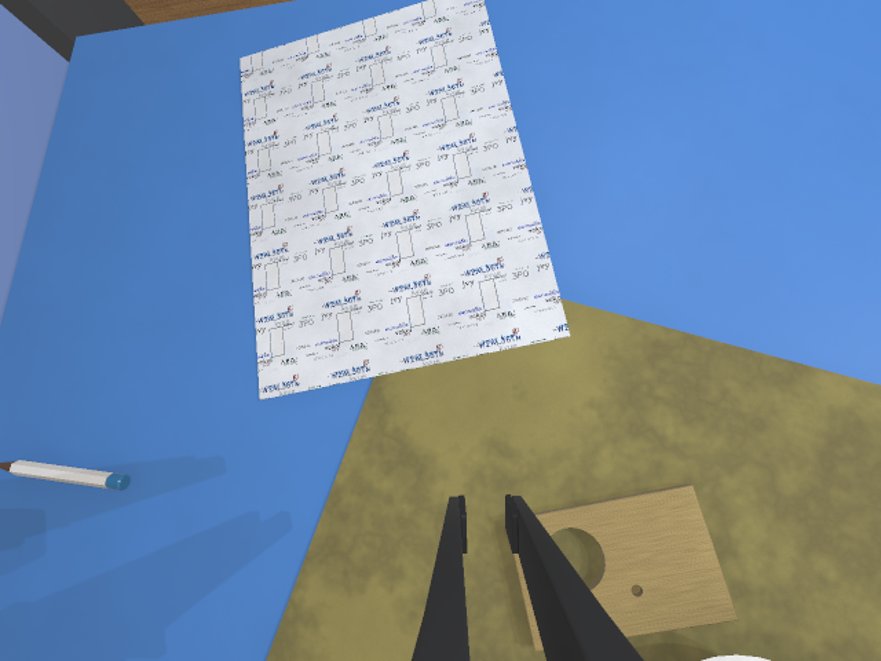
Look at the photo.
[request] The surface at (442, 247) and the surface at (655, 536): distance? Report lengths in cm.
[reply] 21.4
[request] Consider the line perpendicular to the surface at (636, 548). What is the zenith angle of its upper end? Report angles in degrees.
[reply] 0
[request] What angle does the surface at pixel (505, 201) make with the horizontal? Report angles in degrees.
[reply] 0
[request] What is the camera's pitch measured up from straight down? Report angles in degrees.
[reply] 18
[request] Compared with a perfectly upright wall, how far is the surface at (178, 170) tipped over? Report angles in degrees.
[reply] 90
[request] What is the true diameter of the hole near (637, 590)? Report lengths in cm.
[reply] 0.6
